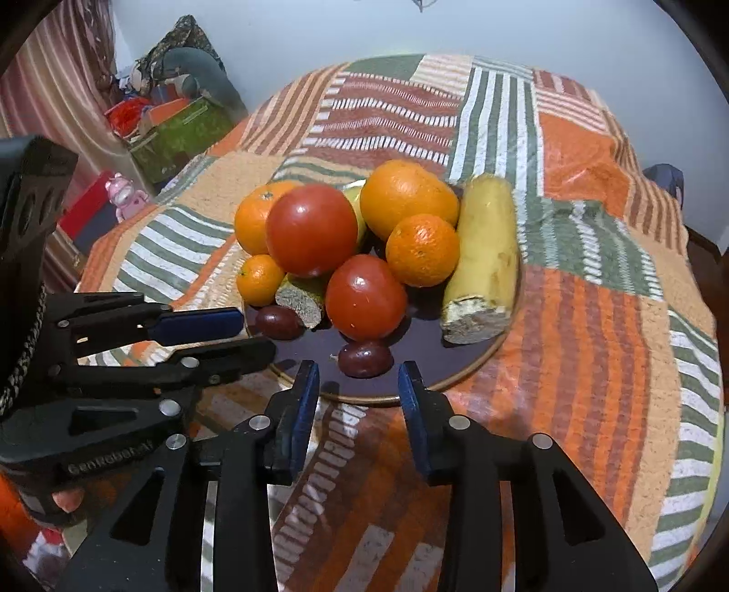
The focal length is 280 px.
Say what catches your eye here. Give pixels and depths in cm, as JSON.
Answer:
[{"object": "tomato", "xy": [366, 297], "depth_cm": 13.8}, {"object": "plate", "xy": [474, 360], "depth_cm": 12.8}]

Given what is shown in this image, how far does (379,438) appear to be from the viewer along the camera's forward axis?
123 mm

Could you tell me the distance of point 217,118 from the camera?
1.144 metres

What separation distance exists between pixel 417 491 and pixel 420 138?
338mm

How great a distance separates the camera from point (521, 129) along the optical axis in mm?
241

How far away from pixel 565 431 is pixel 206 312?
0.665ft

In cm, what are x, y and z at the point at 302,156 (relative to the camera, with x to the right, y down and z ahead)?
(-6.5, -17.8, 30.7)

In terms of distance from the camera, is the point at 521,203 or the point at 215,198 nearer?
the point at 521,203

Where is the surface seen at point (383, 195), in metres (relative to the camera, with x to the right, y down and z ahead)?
(0.016, -0.063, 0.158)

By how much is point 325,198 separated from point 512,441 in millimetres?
129

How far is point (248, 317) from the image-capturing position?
0.590 ft

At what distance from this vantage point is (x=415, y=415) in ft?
0.272

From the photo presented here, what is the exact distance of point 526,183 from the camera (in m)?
0.236

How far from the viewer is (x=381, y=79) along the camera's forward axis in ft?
1.040

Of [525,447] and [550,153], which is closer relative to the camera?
[525,447]

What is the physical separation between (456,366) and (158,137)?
1488 millimetres

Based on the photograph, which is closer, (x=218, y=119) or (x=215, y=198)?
(x=215, y=198)

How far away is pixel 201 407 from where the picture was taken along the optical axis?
0.506 feet
